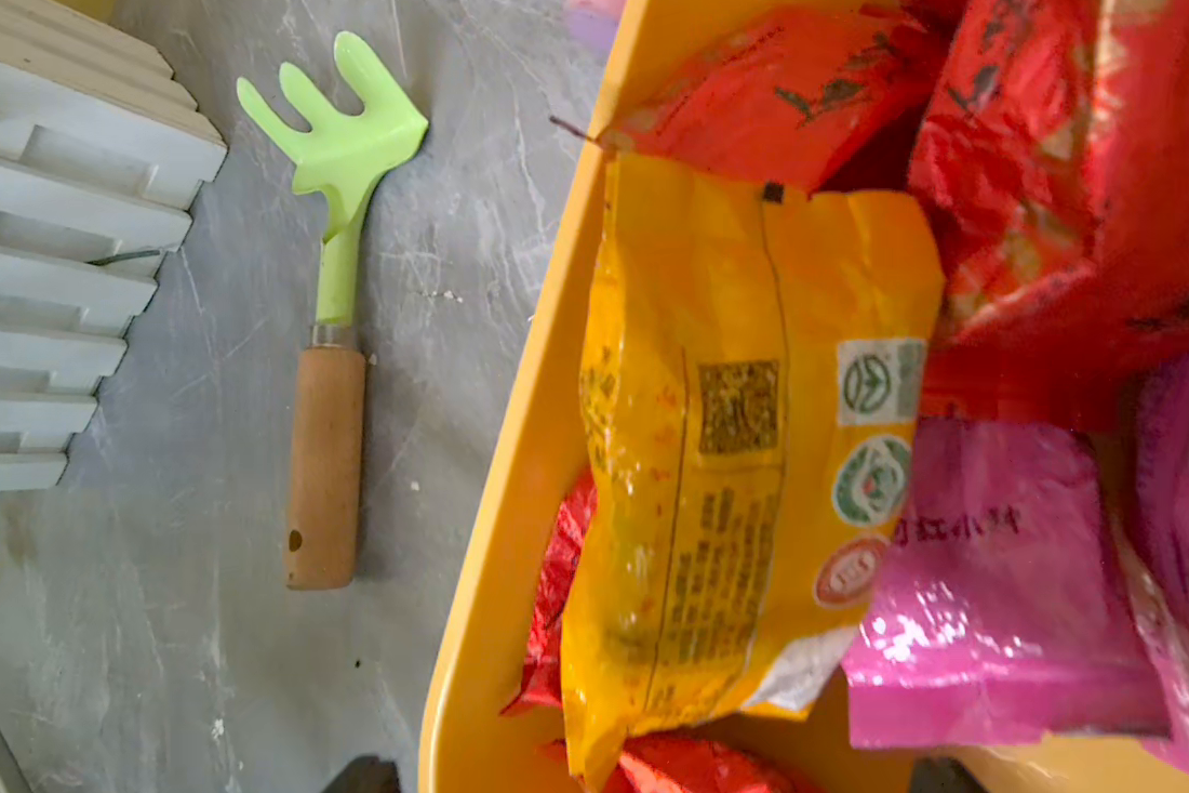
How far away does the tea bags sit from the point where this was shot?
around 10.3 centimetres

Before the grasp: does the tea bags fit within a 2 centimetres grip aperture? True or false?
false

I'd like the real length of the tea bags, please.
around 8.2 centimetres

